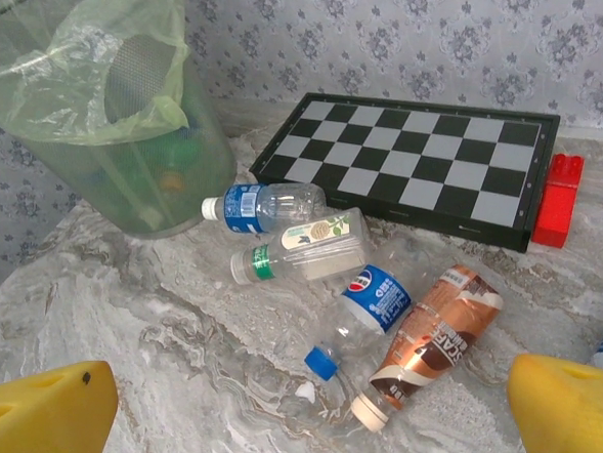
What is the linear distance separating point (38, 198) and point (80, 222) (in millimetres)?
108

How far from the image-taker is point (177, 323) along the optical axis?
485 millimetres

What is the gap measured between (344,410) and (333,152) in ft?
1.045

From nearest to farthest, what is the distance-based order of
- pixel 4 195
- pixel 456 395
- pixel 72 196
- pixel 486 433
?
pixel 486 433 < pixel 456 395 < pixel 4 195 < pixel 72 196

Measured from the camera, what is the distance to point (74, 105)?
370 millimetres

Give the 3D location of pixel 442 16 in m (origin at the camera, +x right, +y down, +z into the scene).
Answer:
(0.179, -0.265, 0.498)

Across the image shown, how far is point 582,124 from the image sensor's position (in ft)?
1.700

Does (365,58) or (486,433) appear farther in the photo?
(365,58)

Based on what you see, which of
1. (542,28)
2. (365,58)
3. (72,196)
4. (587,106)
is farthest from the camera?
(72,196)

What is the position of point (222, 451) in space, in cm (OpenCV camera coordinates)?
(-7.5, 21.5, 38.1)

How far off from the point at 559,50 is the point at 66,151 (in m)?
0.578

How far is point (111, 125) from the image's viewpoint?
0.390 meters

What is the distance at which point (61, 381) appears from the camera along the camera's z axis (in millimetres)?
80

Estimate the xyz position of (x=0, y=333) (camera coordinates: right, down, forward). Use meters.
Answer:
(-0.417, 0.148, 0.555)

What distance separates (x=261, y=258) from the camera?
0.457 metres

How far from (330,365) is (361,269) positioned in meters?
0.119

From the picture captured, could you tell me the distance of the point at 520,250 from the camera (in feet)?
1.373

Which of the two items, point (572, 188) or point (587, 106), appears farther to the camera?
point (587, 106)

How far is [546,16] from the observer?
44.6 cm

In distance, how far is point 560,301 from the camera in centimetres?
38.0

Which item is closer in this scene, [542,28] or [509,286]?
[509,286]

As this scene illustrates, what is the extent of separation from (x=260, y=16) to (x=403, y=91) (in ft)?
0.826

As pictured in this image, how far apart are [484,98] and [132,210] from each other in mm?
511
